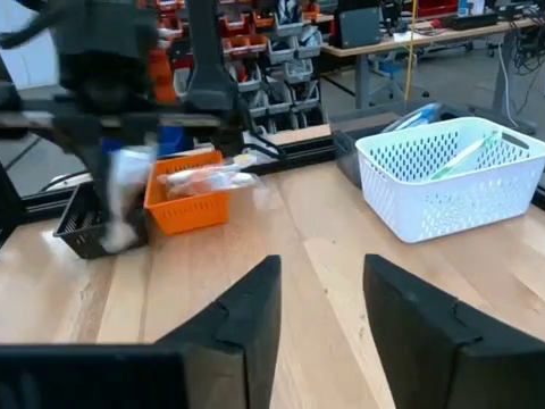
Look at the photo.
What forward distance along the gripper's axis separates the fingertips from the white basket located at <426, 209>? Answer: 27.7 centimetres ahead.
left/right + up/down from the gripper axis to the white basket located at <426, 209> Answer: Move the gripper 14.2 centimetres to the right and 8.9 centimetres down.
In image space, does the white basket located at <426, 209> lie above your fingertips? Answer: Yes.
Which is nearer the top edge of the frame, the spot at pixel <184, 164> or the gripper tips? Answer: The spot at pixel <184, 164> is nearer the top of the frame than the gripper tips.
